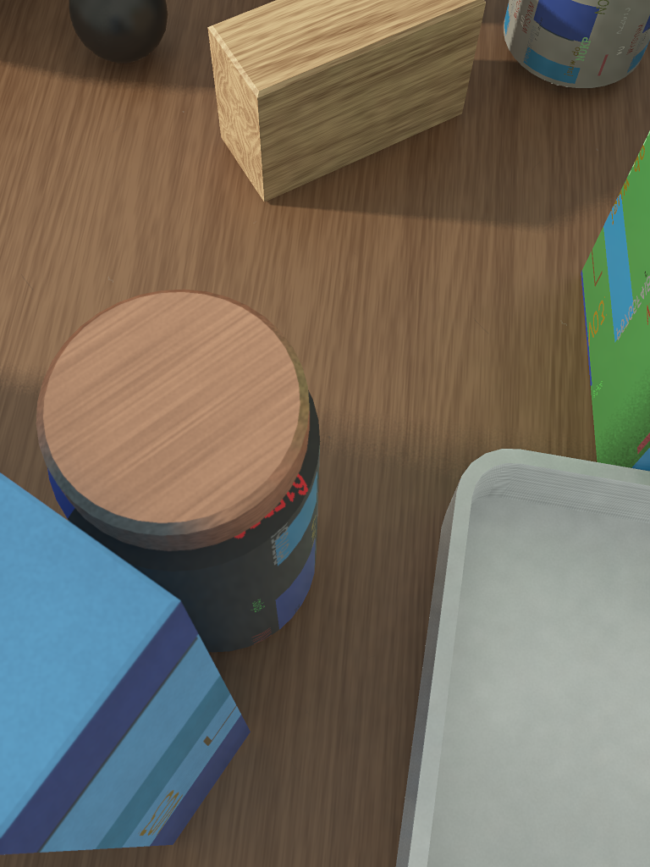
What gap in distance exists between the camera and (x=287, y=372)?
0.199 meters

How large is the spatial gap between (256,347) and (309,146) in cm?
17.5

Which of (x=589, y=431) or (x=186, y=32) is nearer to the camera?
(x=589, y=431)

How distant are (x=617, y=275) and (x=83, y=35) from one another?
233 mm

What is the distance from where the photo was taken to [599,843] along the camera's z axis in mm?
272

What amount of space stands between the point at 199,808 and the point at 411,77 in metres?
0.267

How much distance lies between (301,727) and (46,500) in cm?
11.5

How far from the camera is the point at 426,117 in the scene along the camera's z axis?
0.374 m

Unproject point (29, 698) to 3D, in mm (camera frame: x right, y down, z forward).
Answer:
(-39, 35, 121)

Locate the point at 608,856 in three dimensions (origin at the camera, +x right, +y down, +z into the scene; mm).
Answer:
(84, 124, 271)

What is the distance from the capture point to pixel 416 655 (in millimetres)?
296

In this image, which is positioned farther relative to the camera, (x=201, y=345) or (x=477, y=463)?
(x=477, y=463)

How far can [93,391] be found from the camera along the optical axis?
0.644 ft

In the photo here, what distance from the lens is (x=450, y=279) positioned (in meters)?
0.354

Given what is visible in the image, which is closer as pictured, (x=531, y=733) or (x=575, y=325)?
(x=531, y=733)

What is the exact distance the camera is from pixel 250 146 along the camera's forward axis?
347 millimetres

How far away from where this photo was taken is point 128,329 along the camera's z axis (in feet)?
0.664

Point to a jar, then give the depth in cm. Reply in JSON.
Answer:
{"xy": [190, 455], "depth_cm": 19.1}
